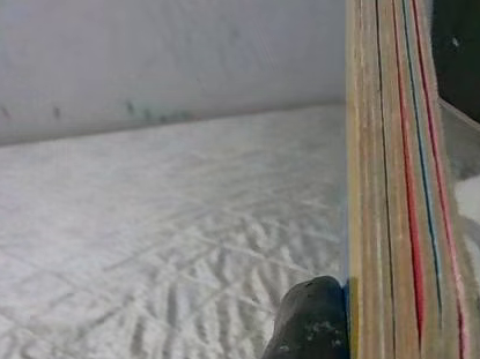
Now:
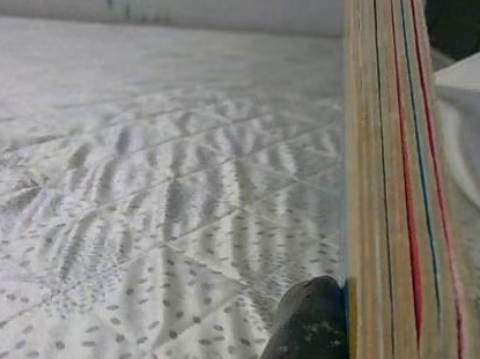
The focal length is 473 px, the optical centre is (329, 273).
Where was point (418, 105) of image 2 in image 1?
on the gripper
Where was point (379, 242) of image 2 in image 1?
moved
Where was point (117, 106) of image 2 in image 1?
[159, 256]
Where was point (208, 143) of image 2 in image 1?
[248, 295]
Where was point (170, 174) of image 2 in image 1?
[221, 349]
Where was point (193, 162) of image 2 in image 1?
[238, 326]
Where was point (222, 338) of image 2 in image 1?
out of view
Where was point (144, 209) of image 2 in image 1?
out of view
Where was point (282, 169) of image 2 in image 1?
hidden
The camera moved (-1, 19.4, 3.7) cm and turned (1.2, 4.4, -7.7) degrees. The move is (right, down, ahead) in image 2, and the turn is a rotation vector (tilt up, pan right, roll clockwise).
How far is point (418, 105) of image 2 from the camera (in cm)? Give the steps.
In image 1: it moves with the camera, so can't triangulate
Estimated depth ≈ 8.0 cm
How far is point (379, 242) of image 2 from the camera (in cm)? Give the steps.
In image 1: it moved, so can't triangulate
Estimated depth ≈ 6.6 cm
